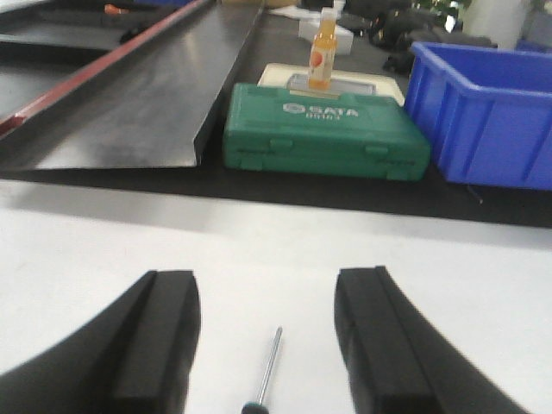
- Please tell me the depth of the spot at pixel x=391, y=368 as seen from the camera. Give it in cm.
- It's about 7.9 centimetres away.
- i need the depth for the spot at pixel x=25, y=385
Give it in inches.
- Roughly 2.7 inches from the viewpoint.
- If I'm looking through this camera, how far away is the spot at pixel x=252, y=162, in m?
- Roughly 0.691 metres from the viewpoint.
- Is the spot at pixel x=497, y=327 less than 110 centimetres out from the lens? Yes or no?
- yes
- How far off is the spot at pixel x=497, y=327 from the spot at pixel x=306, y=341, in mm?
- 233 millimetres
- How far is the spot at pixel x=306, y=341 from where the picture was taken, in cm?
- 46.1 centimetres from the camera.
